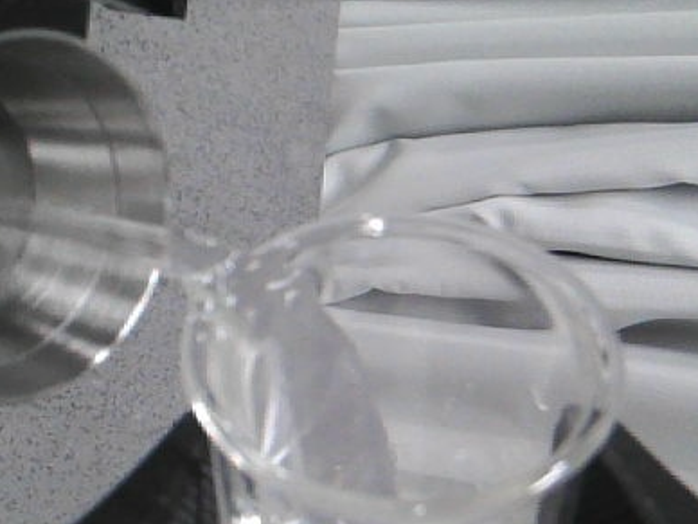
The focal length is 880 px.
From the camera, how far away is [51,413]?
16.11 inches

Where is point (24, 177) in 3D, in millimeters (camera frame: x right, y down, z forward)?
(-45, -12, 126)

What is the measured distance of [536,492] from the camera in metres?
0.098

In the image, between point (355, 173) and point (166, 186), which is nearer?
point (166, 186)

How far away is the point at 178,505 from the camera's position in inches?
3.65

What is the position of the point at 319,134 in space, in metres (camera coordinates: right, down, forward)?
(-0.021, -0.092, 0.633)

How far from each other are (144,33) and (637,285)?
320 millimetres

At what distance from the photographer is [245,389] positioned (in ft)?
0.352

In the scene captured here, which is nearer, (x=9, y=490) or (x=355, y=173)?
(x=9, y=490)

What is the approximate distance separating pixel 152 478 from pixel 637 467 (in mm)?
52

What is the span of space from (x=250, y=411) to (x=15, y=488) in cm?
31.9

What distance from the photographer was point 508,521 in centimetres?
9.7

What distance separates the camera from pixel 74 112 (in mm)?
121

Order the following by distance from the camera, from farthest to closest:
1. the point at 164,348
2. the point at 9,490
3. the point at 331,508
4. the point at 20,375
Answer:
the point at 164,348 → the point at 9,490 → the point at 20,375 → the point at 331,508

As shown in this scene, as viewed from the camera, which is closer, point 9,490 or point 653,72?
point 9,490

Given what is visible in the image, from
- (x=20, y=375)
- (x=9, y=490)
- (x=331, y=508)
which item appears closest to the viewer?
(x=331, y=508)

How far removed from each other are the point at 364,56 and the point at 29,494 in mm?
376

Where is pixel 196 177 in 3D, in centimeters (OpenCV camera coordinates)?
(-8.5, -4.7, 49.8)

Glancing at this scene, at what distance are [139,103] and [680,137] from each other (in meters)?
0.472

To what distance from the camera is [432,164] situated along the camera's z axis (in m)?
0.606

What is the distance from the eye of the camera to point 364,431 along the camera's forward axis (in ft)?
0.455

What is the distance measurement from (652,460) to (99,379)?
374 mm

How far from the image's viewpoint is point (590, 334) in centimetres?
10.6
